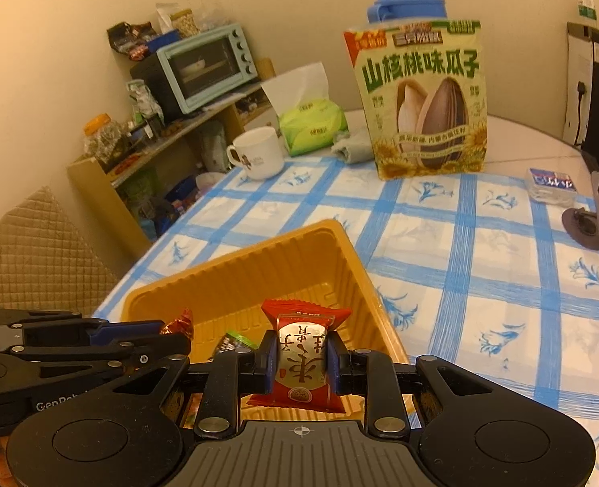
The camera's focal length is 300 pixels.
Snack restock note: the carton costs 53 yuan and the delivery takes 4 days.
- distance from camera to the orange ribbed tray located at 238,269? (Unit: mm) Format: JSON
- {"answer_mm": 323}
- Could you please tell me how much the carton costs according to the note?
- The carton costs 53 yuan.
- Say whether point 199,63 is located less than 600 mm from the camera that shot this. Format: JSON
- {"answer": false}
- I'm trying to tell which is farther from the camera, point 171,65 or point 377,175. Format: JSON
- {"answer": "point 171,65"}
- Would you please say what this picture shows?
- A black robotic gripper holds a small red packet above an orange plastic bin on a table, with a tall snack bag and a white mug behind it.
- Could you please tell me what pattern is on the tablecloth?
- Blue checks with floral sprigs
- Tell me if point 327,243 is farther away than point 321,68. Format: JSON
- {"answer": false}
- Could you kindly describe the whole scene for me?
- The view is an indoor room with a table covered by a patterned cloth, where a black gripper is holding a red packet over an orange bin. A white mug, a green pack of tissues and a large snack bag with Chinese writing stand farther back on the table. On the left, a wooden shelf unit holds a toaster oven and assorted packaged items.
